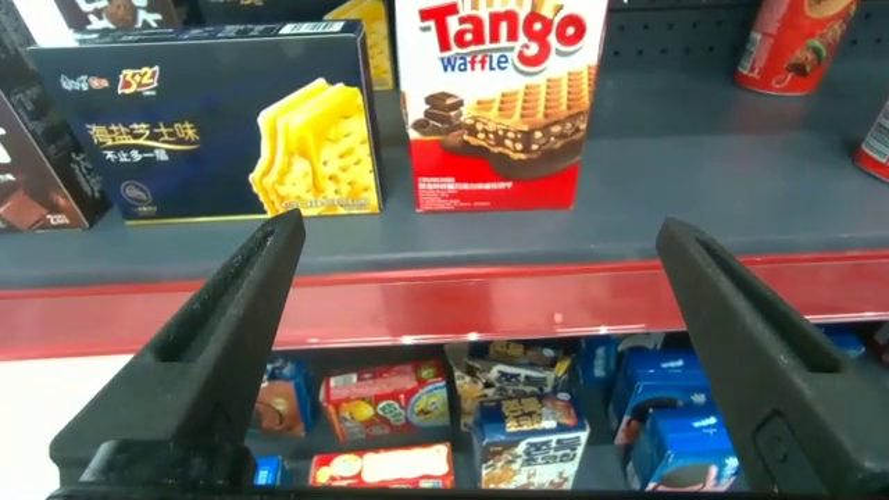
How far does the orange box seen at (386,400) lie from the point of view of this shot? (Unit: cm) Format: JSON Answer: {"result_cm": 58.2}
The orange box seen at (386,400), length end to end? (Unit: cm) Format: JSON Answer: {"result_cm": 15.6}
